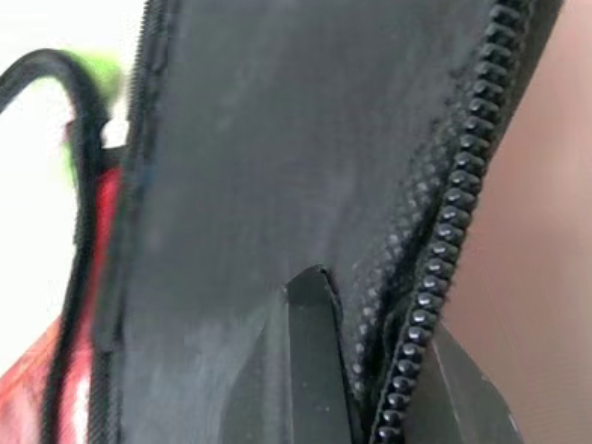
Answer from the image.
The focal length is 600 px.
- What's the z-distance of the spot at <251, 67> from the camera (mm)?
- Roughly 130 mm.
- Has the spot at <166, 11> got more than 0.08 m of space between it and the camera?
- Yes.
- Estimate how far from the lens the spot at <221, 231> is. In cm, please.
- Roughly 12.7 cm.
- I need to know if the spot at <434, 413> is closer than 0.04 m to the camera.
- No.
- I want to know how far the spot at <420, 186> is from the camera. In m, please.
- Roughly 0.069 m.
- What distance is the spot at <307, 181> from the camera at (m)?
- Roughly 0.106 m.
